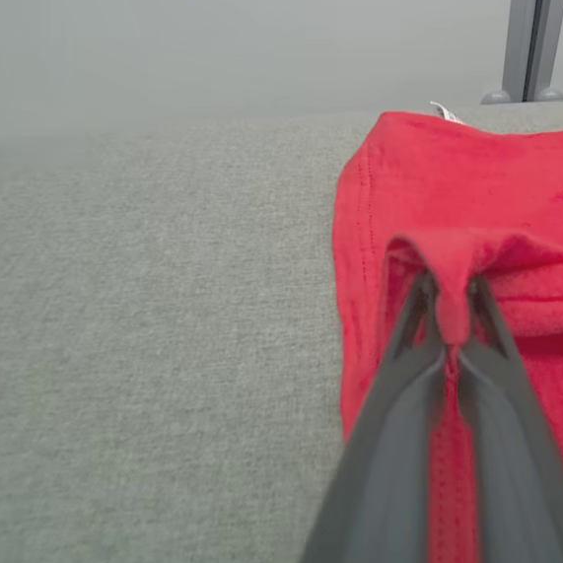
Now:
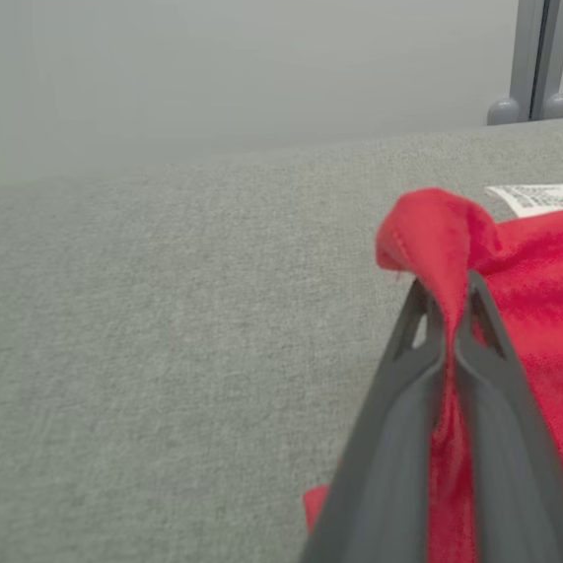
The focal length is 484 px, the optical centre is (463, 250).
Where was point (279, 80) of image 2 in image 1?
[284, 61]
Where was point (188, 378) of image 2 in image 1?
[167, 277]
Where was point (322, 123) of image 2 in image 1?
[324, 105]
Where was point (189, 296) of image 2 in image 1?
[176, 219]
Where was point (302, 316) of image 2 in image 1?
[267, 236]
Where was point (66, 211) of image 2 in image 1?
[79, 154]
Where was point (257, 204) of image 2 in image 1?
[244, 153]
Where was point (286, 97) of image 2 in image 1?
[290, 78]
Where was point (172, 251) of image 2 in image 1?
[165, 186]
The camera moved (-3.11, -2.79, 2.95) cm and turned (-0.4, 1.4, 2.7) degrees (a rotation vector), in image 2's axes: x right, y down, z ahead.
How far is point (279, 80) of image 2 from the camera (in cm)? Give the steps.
In image 1: (284, 61)
Lens distortion: small
Corrected for the turn = (284, 61) rotated by (0.4, -1.4, -2.7) degrees = (261, 64)
Parallax in x = 261 - 279 = -18 px
Pixels from centre = 261 - 463 = -202 px
Depth = (focal length × move right - pixels from centre × move ahead) / parallax = (484 × (-3.11) - (-202) × 2.95) / (-18) = (-1505.24 - (-595.9)) / (-18) = -909.34 / (-18) = 50.5 cm
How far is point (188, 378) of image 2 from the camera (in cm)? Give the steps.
In image 1: (167, 277)
Lens distortion: small
Corrected for the turn = (167, 277) rotated by (0.4, -1.4, -2.7) degrees = (152, 288)
Parallax in y = 288 - 378 = -90 px
Pixels from centre = 288 - 250 = 38 px
Depth = (focal length × move down - pixels from centre × move ahead) / parallax = (484 × (-2.79) - 38 × 2.95) / (-90) = (-1350.36 - 112.1) / (-90) = -1462.46 / (-90) = 16.2 cm
